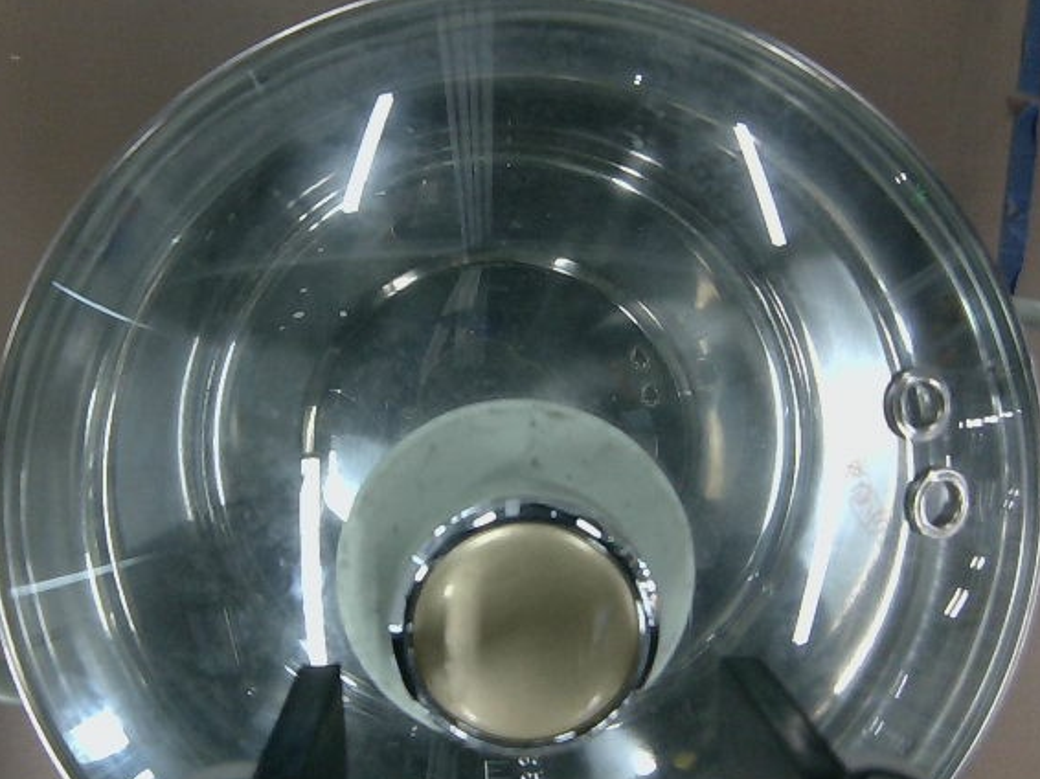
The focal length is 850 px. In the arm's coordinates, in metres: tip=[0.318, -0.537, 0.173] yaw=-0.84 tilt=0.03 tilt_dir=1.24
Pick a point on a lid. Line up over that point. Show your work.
Lid: pixel (798, 471)
Going straight down, the gripper lands at: (529, 703)
Gap right in the picture ≈ 0.081 m
Gap up in the picture ≈ 0.030 m
Picture right, in the arm's axes = (cos(yaw), sin(yaw)) = (cos(-0.84), sin(-0.84)) = (0.667, -0.745)
Picture up, in the arm's axes = (-sin(yaw), cos(yaw)) = (0.745, 0.667)
Move = gap right × picture right + gap up × picture up = 0.081 × (0.667, -0.745) + 0.030 × (0.745, 0.667) = (0.076, -0.040) m
New position = tip + move = (0.318, -0.537) + (0.076, -0.040) = (0.394, -0.577) m
Distance to move = √(0.076² + (-0.040)²) = 0.086 m
Lined up already (within 0.02 m)? 0.086 ≥ 0.02, so no
